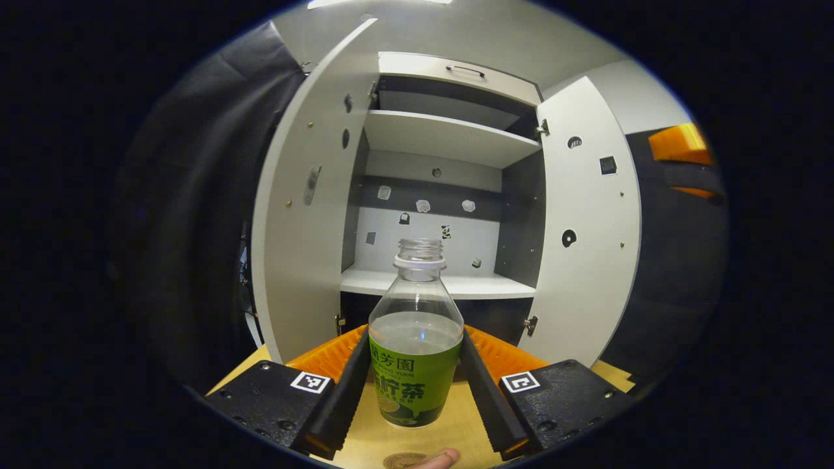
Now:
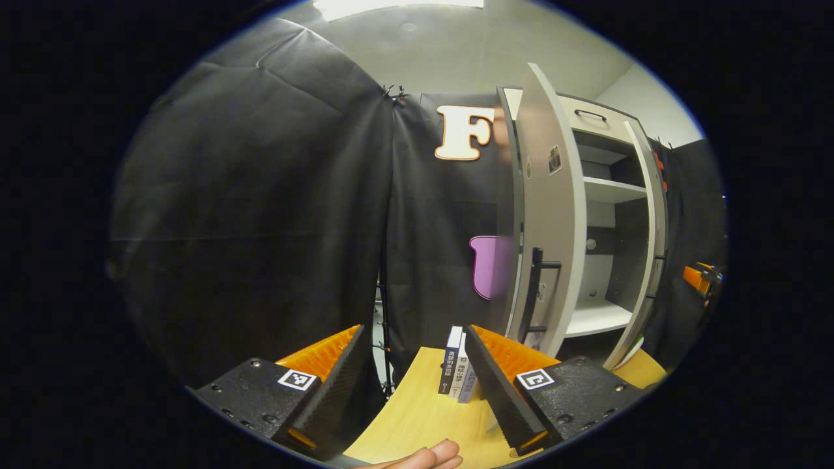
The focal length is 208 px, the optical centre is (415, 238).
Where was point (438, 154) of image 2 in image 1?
hidden
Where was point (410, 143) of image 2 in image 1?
hidden
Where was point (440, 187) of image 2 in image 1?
hidden
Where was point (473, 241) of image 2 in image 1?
hidden
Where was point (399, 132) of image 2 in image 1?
hidden
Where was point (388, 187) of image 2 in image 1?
[268, 146]
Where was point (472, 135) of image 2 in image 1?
hidden
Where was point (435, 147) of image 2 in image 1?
hidden
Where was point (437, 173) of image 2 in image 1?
hidden
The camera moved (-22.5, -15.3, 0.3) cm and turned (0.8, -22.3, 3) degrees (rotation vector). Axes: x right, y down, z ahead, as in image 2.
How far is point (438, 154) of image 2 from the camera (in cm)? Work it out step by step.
Same point in image 1: hidden, so can't triangulate
Depth by eye ~ 74.1 cm
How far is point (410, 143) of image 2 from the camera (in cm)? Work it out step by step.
Same point in image 1: hidden, so can't triangulate
Depth by eye ~ 78.4 cm
